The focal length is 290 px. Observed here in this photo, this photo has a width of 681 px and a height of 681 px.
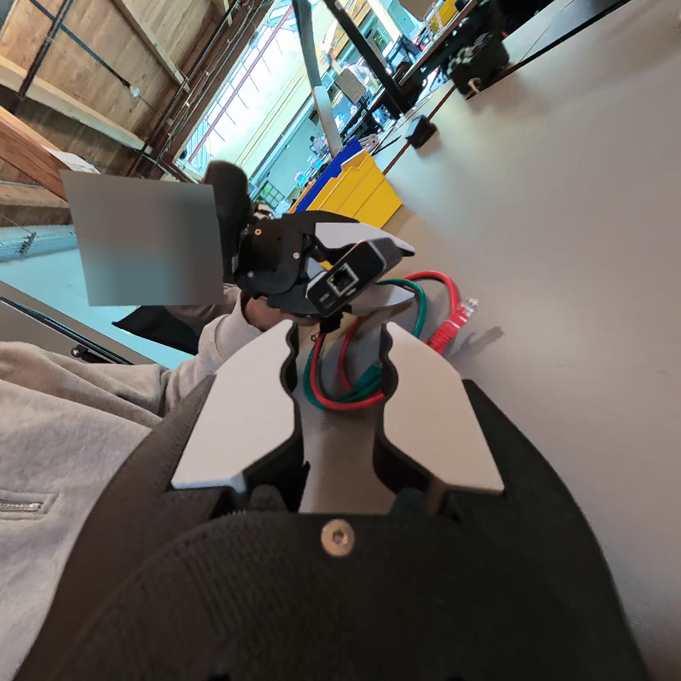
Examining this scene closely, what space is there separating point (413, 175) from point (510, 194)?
1.083ft

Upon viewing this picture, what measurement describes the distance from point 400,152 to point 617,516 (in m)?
0.829

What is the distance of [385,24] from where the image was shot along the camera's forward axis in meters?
4.158

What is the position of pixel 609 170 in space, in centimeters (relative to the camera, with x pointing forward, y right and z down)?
(19.0, 17.8, -11.3)

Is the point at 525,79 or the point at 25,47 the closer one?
the point at 525,79

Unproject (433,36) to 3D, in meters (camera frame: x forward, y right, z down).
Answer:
(2.080, 0.680, -2.214)

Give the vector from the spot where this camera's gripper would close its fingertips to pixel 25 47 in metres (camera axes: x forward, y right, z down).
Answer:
(2.474, -2.886, -2.677)

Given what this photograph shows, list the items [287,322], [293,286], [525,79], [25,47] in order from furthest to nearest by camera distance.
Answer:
[25,47] → [525,79] → [293,286] → [287,322]

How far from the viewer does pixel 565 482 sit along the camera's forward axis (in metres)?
0.116

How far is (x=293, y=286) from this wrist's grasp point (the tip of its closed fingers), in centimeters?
11.4

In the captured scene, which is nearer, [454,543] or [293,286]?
[454,543]

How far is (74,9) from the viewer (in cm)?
277.9

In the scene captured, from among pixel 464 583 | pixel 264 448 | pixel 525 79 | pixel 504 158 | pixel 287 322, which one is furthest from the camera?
pixel 525 79

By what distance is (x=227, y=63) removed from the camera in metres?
4.789

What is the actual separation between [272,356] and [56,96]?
4.730 metres

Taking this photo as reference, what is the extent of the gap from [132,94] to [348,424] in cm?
607.4

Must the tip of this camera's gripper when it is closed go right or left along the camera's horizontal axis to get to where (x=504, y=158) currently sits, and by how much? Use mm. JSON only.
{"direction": "right", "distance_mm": 177}

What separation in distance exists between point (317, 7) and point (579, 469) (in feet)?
24.762

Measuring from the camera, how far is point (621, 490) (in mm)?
103

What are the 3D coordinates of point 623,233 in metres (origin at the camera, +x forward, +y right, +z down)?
(0.157, 0.156, -0.059)

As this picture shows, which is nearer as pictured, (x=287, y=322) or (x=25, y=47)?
(x=287, y=322)

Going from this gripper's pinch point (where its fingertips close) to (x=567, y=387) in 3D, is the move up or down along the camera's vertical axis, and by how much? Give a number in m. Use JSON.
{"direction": "down", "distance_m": 0.029}

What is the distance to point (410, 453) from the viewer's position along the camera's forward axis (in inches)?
2.75

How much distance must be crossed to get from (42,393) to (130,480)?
0.341m

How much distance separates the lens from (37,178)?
1.469 meters

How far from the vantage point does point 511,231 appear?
9.06 inches

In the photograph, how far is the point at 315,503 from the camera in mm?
221
